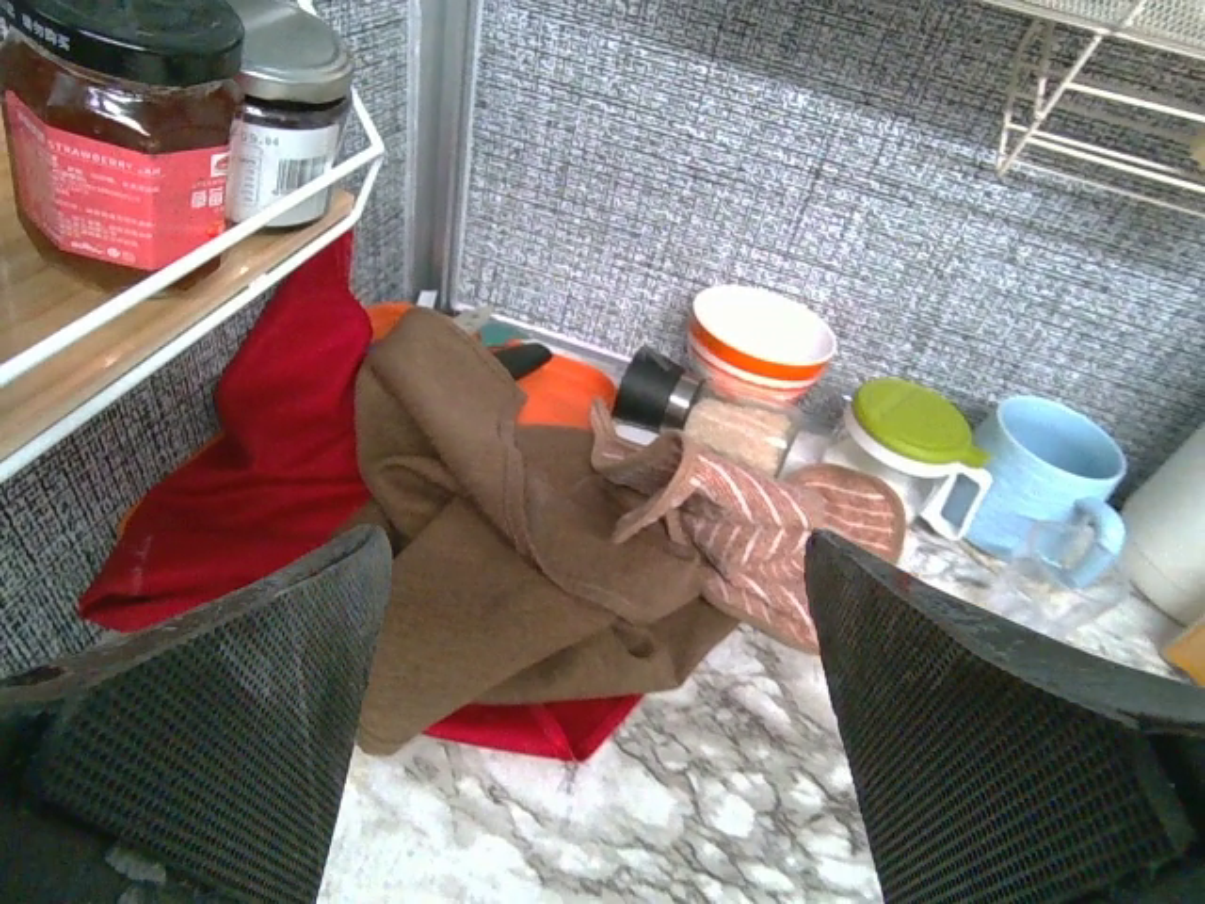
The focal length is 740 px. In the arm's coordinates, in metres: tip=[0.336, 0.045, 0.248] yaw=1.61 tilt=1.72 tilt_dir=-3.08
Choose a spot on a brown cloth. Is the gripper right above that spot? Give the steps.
Brown cloth: pixel (516, 607)
Going straight down, the gripper lands: below the picture
Offset right in the picture ≈ -0.001 m
Offset up in the picture ≈ 0.112 m
Picture right, in the arm's axes = (cos(yaw), sin(yaw)) = (cos(1.61), sin(1.61)) = (-0.039, 0.999)
Picture up, in the arm's axes = (-sin(yaw), cos(yaw)) = (-0.999, -0.039)
Move = offset right × picture right + offset up × picture up = -0.001 × (-0.039, 0.999) + 0.112 × (-0.999, -0.039) = (-0.112, -0.005) m
Target = tip + move = (0.336, 0.045) + (-0.112, -0.005) = (0.224, 0.040) m
Distance to move = √((-0.112)² + (-0.005)²) = 0.112 m
Lined up (within 0.02 m)? 0.112 ≥ 0.02, so no
